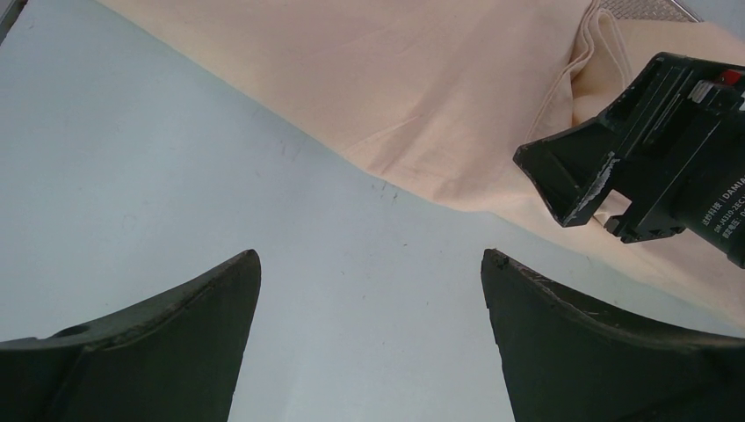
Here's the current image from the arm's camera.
left/right shift for the beige cloth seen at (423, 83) (cm; use signs: + is right)	+4
